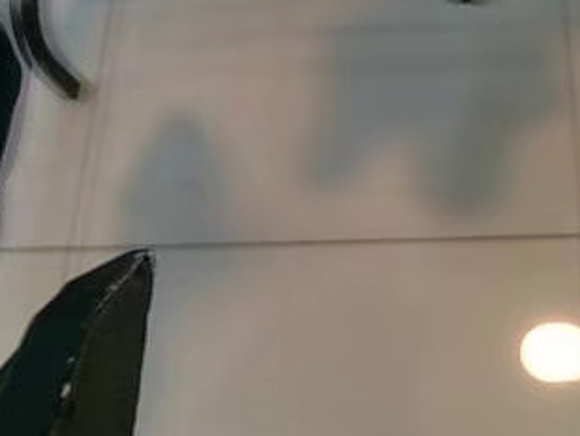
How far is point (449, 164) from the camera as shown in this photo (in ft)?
2.67

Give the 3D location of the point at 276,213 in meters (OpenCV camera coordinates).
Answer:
(-0.014, -0.006, 0.831)

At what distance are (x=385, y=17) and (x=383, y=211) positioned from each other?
23.2cm

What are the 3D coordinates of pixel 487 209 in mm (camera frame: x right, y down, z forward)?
(208, -10, 796)

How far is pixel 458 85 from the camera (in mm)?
838

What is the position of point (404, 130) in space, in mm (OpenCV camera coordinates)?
(127, -97, 834)

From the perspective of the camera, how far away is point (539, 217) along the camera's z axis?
783 millimetres

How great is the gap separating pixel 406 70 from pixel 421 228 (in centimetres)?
18.4

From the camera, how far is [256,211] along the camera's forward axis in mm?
835

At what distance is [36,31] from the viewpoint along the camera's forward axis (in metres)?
0.85

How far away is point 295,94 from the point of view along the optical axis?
0.86 m

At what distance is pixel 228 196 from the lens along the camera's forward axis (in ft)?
2.77

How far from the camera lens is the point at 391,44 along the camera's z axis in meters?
0.86

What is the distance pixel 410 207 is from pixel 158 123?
0.30 meters

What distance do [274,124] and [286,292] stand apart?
189 mm

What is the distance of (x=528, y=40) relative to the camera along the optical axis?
2.756 feet
